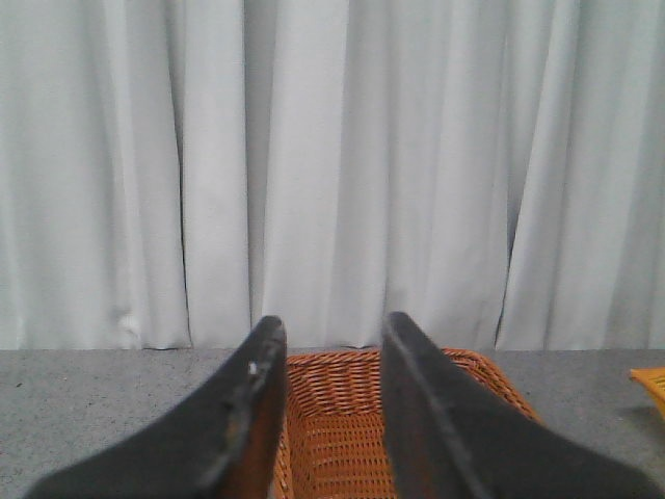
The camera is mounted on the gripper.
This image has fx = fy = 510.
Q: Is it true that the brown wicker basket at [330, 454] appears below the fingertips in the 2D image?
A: Yes
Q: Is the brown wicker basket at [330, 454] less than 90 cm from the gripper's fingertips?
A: Yes
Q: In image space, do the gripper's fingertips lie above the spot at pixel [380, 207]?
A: No
